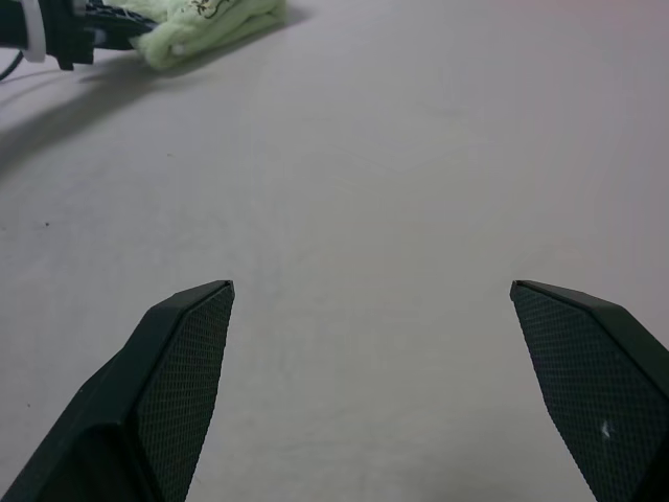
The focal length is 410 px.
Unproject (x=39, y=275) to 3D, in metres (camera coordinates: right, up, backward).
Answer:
(-0.164, -0.014, -0.233)

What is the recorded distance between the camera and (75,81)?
1.286 ft

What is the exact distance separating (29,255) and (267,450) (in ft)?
0.63

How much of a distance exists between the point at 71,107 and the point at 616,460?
429 millimetres

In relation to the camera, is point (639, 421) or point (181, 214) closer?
point (639, 421)

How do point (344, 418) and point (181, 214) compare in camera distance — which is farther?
point (181, 214)

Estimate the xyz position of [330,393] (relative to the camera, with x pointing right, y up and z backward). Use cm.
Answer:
(0.1, -5.9, -17.0)

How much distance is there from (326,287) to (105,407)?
152 millimetres

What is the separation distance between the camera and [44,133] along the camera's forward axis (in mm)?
334

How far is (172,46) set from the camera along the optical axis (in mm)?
366

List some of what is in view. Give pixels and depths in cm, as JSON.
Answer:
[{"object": "towel", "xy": [214, 23], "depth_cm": 38.1}]

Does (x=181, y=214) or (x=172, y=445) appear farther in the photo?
(x=181, y=214)

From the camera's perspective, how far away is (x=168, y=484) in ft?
0.21

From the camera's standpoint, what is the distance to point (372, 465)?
14.9cm

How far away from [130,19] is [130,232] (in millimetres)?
227

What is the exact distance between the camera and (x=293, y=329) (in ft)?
0.63

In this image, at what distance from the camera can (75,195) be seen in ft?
0.91

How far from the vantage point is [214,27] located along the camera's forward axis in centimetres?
38.2
